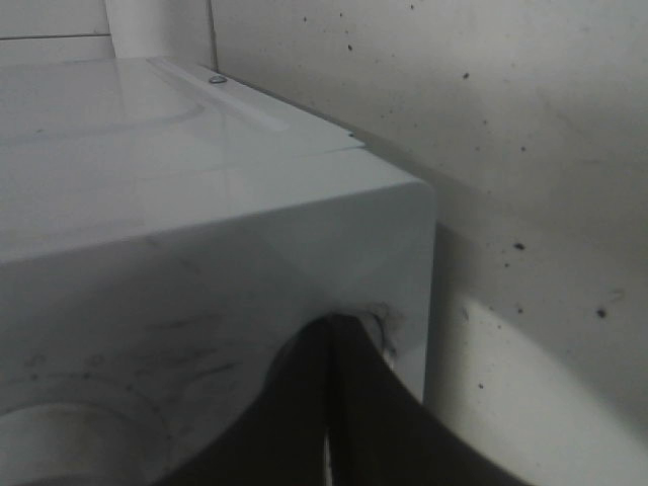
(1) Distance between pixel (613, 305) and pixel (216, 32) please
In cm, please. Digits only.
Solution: 29.5
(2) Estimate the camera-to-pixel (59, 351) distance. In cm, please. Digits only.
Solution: 8.8
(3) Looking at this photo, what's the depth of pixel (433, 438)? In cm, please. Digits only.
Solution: 7.1
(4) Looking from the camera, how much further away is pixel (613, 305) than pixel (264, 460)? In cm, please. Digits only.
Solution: 3.8
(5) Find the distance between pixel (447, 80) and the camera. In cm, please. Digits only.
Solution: 13.7
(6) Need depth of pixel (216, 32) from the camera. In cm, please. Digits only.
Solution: 32.9
